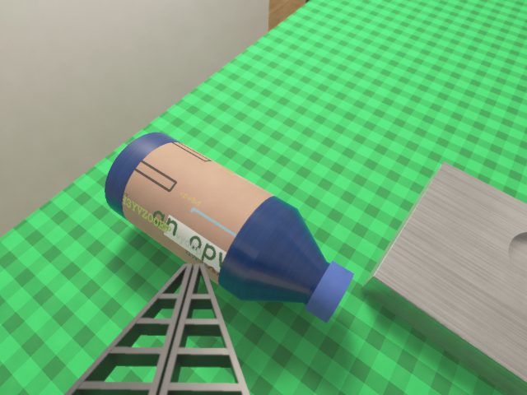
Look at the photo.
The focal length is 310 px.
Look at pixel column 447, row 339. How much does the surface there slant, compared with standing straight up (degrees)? 0
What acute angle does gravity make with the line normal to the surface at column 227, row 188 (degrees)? 16
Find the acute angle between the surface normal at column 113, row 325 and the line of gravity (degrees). 0
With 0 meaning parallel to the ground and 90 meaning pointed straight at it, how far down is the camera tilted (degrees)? 58
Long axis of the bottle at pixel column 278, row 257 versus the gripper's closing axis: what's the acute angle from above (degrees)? 33
